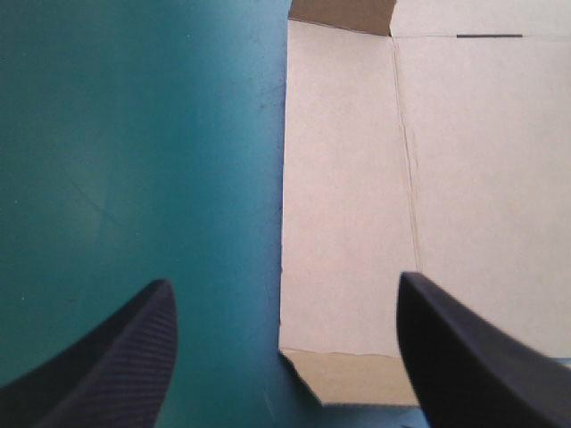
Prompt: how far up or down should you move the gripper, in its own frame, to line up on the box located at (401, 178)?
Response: 0.041m down

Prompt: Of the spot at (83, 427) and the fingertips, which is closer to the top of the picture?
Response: The fingertips

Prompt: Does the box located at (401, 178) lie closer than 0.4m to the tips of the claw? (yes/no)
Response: Yes

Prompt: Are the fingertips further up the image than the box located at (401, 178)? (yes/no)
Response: No

